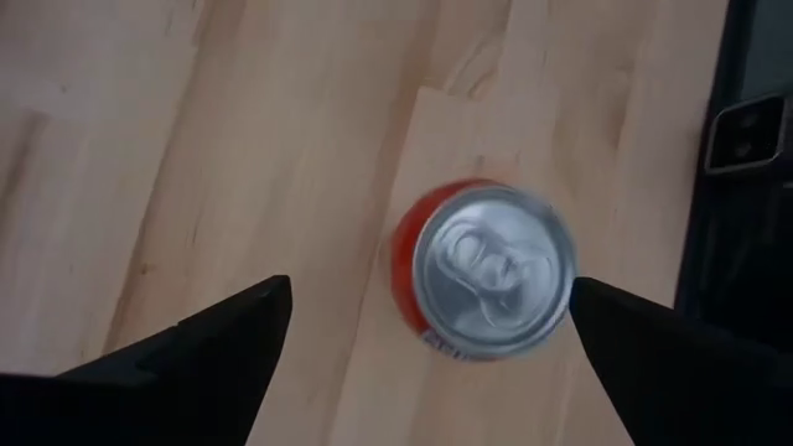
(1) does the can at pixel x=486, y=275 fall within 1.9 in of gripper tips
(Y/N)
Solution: Y.
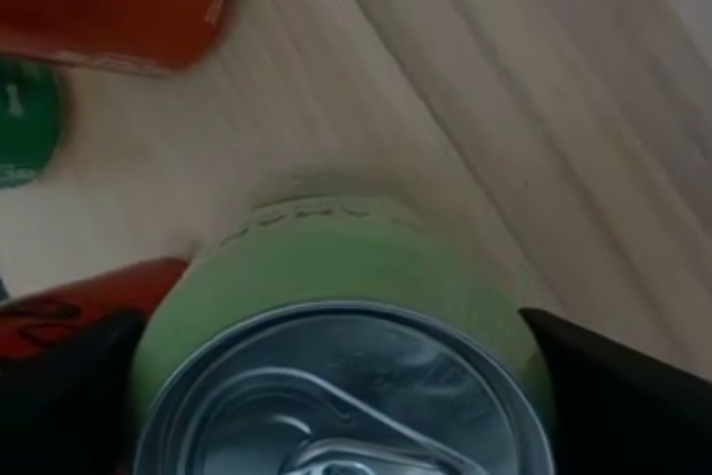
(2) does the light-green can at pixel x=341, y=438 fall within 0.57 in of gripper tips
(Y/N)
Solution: N.
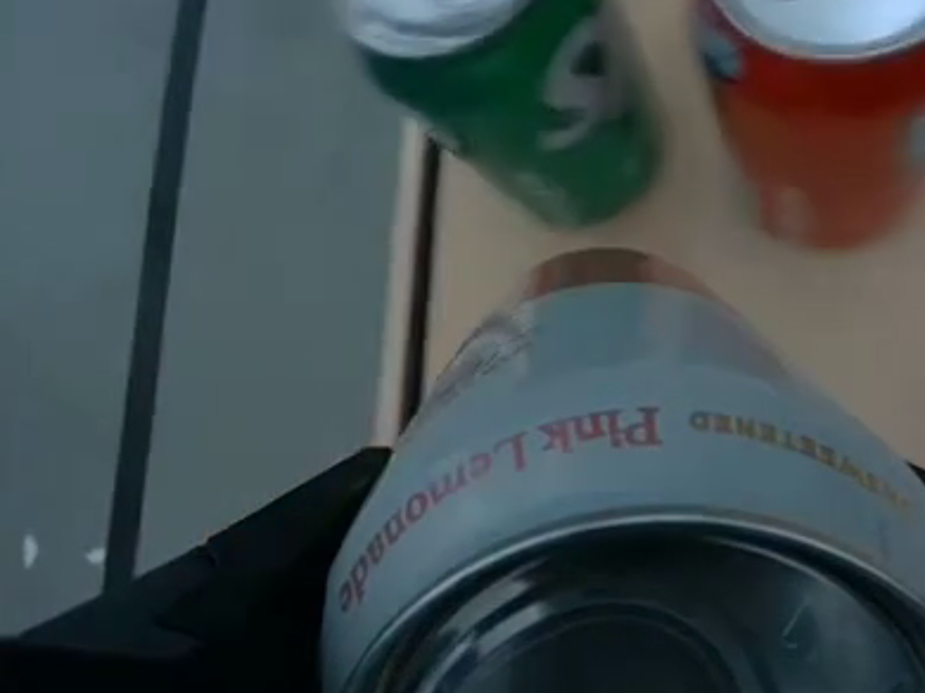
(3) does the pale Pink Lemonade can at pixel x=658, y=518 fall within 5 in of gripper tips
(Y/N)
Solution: Y.
